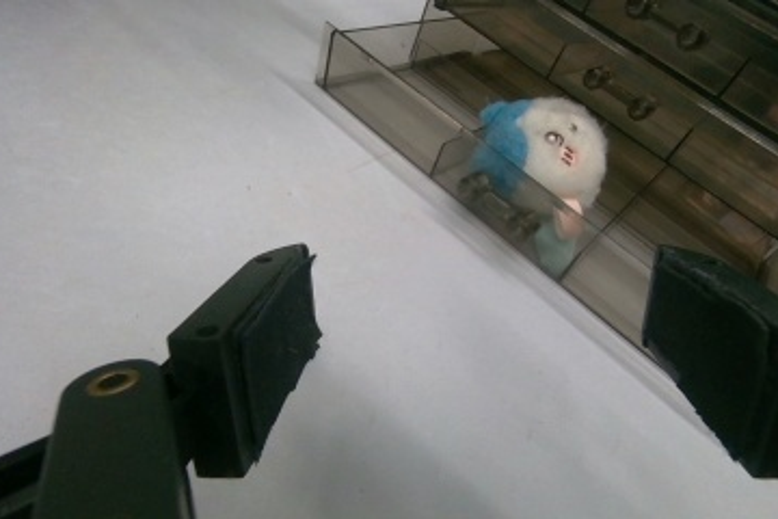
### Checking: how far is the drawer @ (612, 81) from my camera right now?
Somewhere near 21.8 centimeters.

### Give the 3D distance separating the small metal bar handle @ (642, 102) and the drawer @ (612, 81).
Approximately 1.7 centimeters.

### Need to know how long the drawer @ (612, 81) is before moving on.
Roughly 6.6 centimeters at its longest.

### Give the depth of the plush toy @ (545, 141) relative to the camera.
19.1 centimeters.

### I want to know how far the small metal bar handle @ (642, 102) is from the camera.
21.4 centimeters, roughly.

